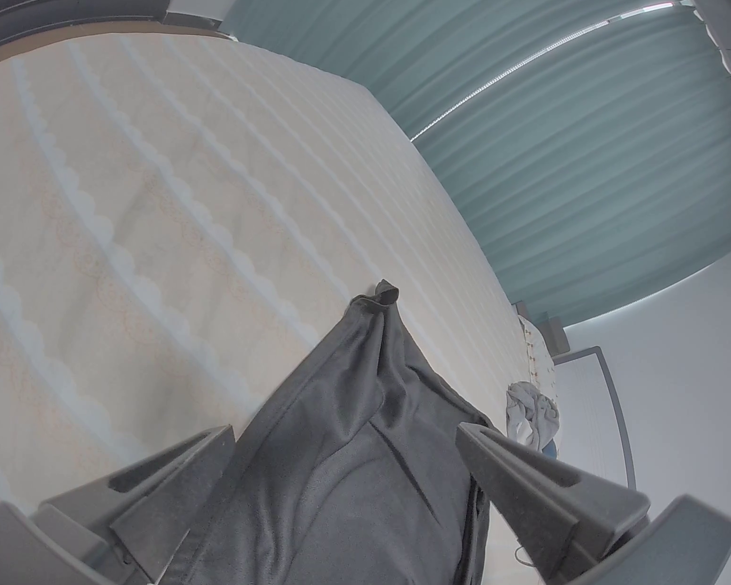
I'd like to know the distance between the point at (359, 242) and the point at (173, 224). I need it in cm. The distance is about 22.9 cm.
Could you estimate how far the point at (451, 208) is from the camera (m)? Looks like 1.016 m.
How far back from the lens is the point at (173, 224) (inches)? 6.0 in from the camera.
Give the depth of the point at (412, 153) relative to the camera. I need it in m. 0.932 m, roughly.
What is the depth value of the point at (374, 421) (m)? Depth: 0.219 m.
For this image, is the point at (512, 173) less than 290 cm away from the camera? yes
